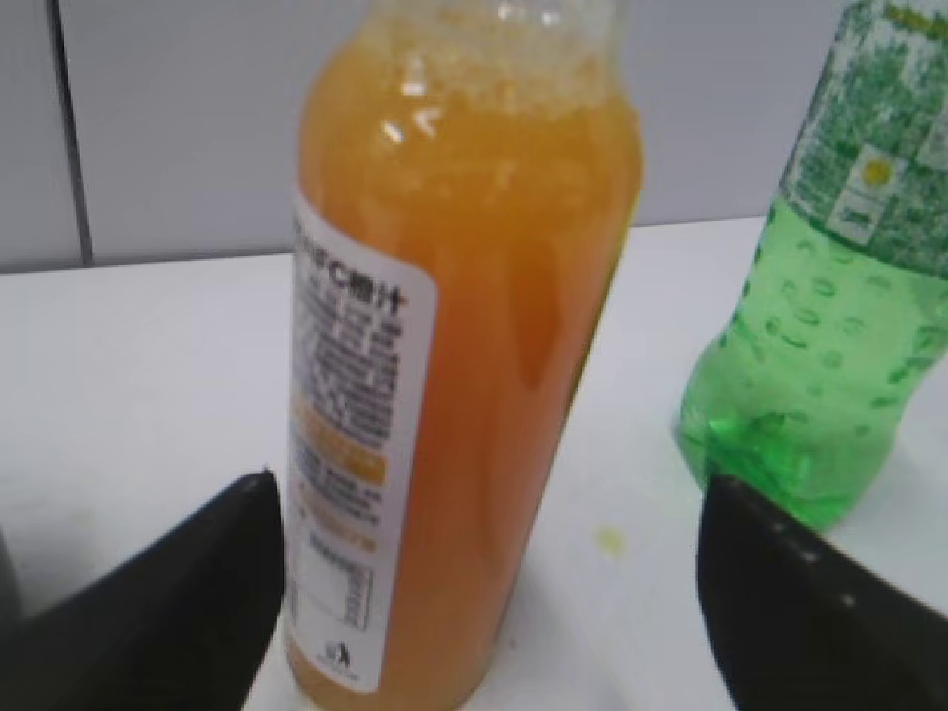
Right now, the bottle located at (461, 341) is 3.9 centimetres from the gripper tips.
